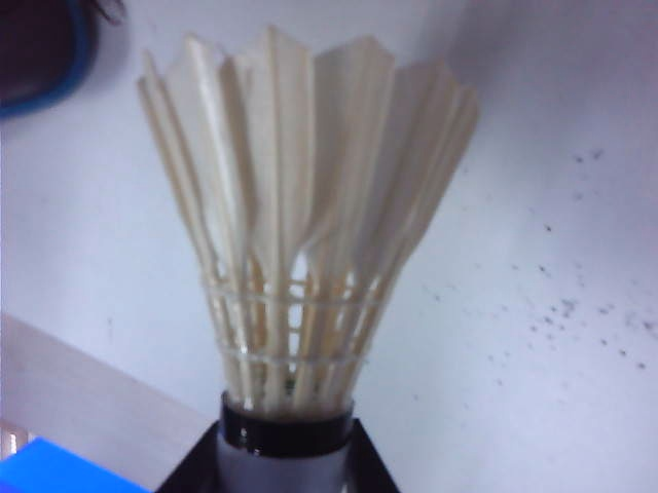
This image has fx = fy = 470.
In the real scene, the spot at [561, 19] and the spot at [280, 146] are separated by 96 millimeters, point to point.
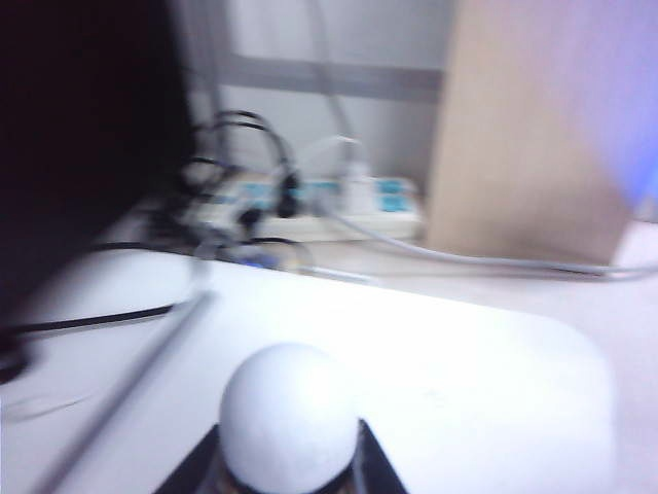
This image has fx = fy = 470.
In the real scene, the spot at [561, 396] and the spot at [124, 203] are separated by 341 millimeters, point to point.
